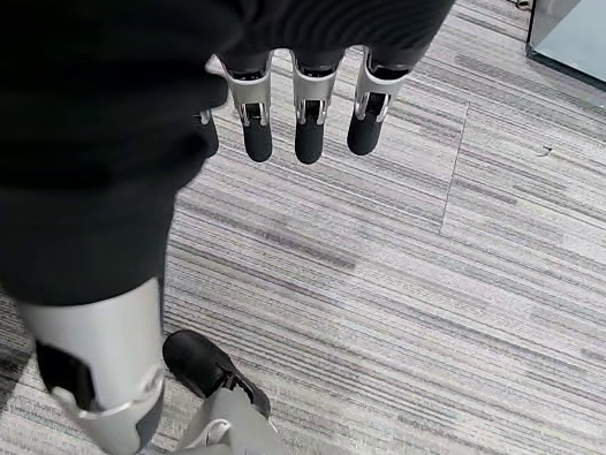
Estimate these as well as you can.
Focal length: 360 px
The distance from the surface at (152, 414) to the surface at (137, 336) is 54 millimeters.
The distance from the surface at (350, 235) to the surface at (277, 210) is 129 millimeters.
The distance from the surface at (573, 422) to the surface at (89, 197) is 744 millimeters.
